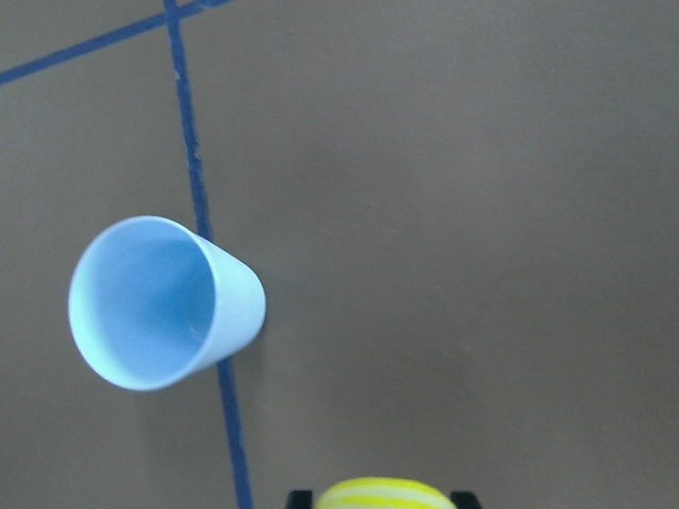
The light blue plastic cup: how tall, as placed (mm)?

84 mm

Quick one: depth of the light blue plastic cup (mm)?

286 mm

